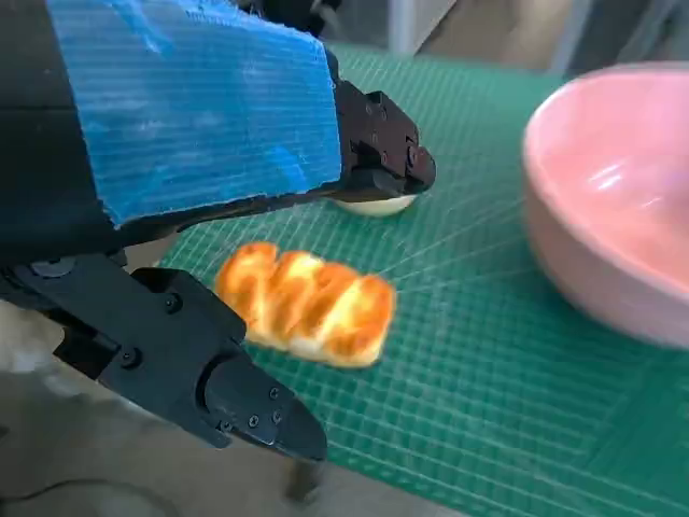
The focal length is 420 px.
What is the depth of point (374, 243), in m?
0.322
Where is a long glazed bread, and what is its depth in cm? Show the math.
Location: (307, 305)
Edges: (216, 276), (387, 332)
Size in the image = √((387 − 216)² + (332 − 276)²) = 180 px
Actual size ≈ 10.8 cm
Depth = focal length × actual size / size in the image = 420 × 10.8 / 180 = 25.2 cm
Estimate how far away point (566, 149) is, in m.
0.279
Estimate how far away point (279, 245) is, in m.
0.326
